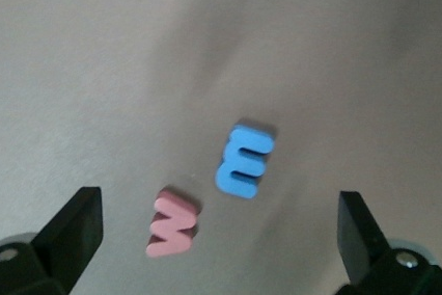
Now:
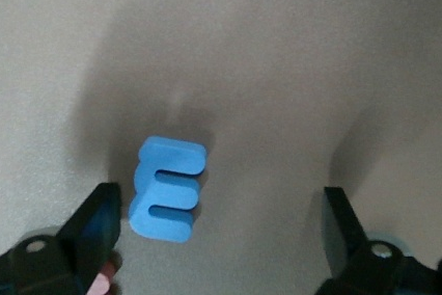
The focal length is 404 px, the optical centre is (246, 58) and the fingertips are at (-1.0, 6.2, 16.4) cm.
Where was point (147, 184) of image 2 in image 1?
[232, 156]
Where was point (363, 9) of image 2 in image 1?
[388, 57]
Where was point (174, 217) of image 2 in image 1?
[246, 181]
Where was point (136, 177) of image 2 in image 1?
[226, 150]
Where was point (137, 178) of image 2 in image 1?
[226, 151]
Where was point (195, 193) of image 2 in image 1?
[263, 166]
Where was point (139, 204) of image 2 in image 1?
[225, 168]
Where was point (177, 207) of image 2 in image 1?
[250, 174]
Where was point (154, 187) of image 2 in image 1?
[236, 159]
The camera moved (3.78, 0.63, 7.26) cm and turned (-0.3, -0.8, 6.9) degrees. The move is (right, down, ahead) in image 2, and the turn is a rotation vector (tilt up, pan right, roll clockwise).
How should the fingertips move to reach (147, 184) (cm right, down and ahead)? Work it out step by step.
Match in image 1: (232, 156)
Lens distortion: small
Without the rotation = (232, 156) rotated by (0.3, 0.8, -6.9) degrees = (249, 154)
Parallax in x = 249 − 147 = 102 px
Pixels from centre = 249 − 246 = 3 px
Depth = (focal length × move right − pixels from centre × move ahead) ÷ parallax = (404 × 3.78 − 3 × 7.26) ÷ 102 = (1527.12 − 21.78) ÷ 102 = 1505.34 ÷ 102 = 14.8 cm
Right of the camera = (x − centre x) × depth ÷ focal length = (147 − 246) × 14.8 ÷ 404 = -3.6 cm
Down from the camera = (y − centre y) × depth ÷ focal length = (184 − 58) × 14.8 ÷ 404 = 4.6 cm
Offset = (right, down, depth) − fingertips = (-3.6, 4.6, 14.8) − (-1.0, 6.2, 16.4) = (-2.6, -1.6, -1.6) cm
Would the fingertips close on that exact spot? maybe
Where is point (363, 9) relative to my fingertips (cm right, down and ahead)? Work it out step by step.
Match in image 1: (388, 57)
Lens distortion: small
Without the rotation = (388, 57) rotated by (0.3, 0.8, -6.9) degrees = (393, 37)
Parallax in x = 393 − 363 = 30 px
Pixels from centre = 393 − 246 = 147 px
Depth = (focal length × move right − pixels from centre × move ahead) ÷ parallax = (404 × 3.78 − 147 × 7.26) ÷ 30 = (1527.12 − 1067.22) ÷ 30 = 459.9 ÷ 30 = 15.3 cm
Right of the camera = (x − centre x) × depth ÷ focal length = (363 − 246) × 15.3 ÷ 404 = 4.4 cm
Down from the camera = (y − centre y) × depth ÷ focal length = (9 − 58) × 15.3 ÷ 404 = -1.9 cm
Offset = (right, down, depth) − fingertips = (4.4, -1.9, 15.3) − (-1.0, 6.2, 16.4) = (5.4, -8.1, -1.1) cm
Would the fingertips close on that exact spot? no
